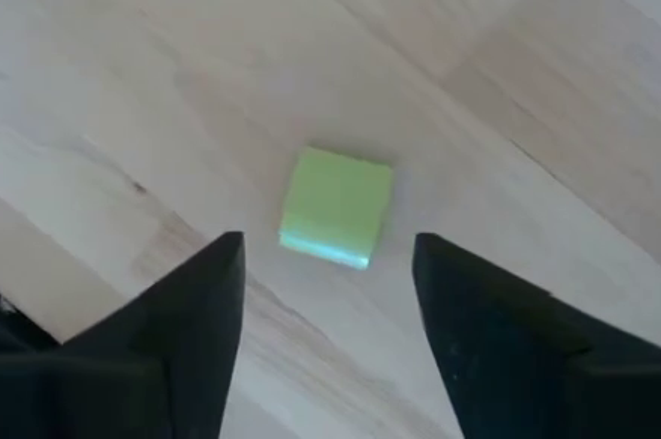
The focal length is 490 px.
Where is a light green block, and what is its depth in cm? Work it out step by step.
Pixel: (341, 188)
Endpoints: (321, 256), (349, 158)
Span in pixels = sqrt((349 - 321)**2 + (256 - 158)**2) = 102 px
True span ~ 3.4 cm
Distance from the camera = focal length * true span / span in pixels = 490 * 3.4 / 102 = 16.3 cm
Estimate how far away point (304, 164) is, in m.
0.16
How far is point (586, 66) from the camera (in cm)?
12.9
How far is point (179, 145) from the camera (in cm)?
17.0
